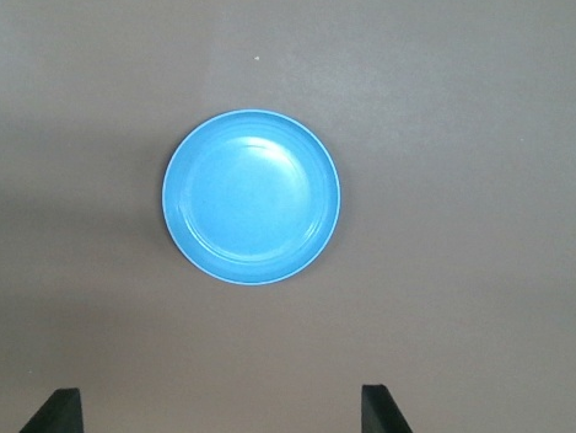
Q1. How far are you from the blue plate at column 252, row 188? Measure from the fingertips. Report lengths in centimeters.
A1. Approx. 38.7 cm.

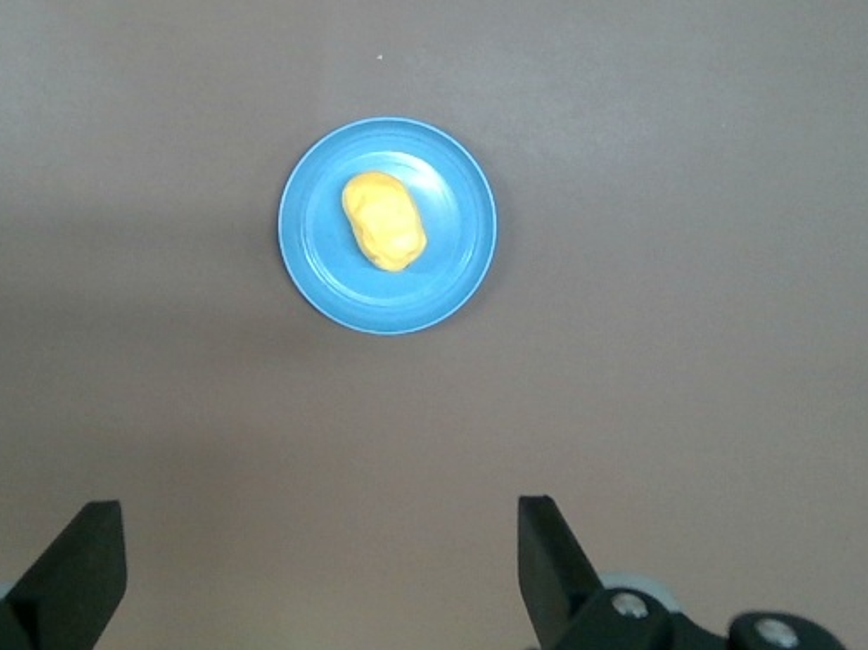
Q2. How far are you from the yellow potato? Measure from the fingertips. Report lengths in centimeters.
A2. Approx. 42.0 cm.

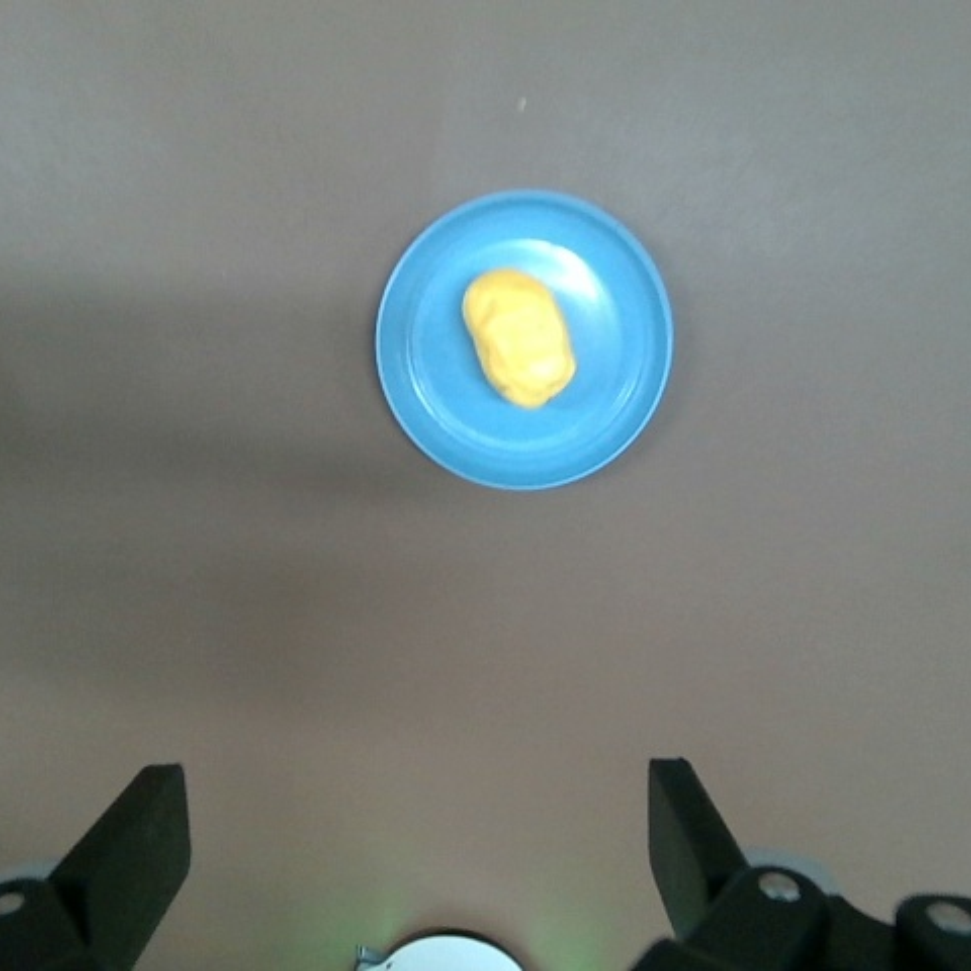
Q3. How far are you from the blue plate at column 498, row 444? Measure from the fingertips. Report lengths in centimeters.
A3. Approx. 40.0 cm.

